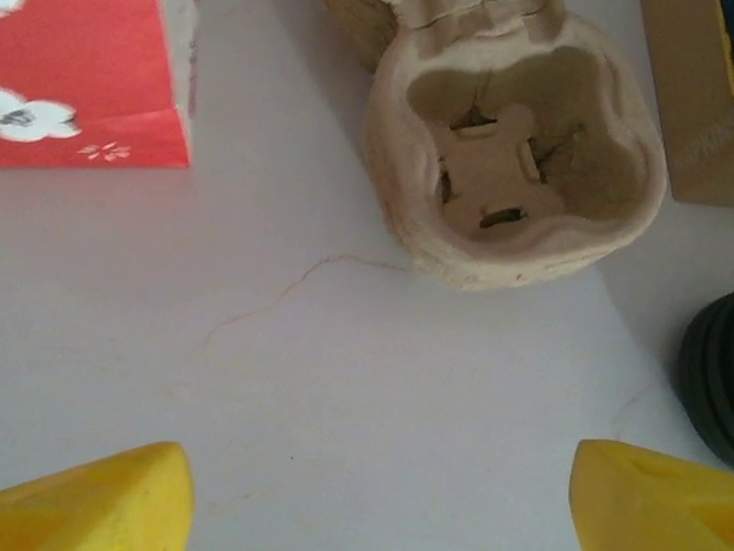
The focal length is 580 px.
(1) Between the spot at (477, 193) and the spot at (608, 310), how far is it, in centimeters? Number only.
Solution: 9.7
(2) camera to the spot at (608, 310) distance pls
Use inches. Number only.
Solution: 11.3
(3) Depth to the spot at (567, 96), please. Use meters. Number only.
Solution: 0.239
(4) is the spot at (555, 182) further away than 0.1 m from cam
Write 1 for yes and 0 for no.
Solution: 1
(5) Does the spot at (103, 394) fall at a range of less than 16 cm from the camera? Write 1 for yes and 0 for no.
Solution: 0
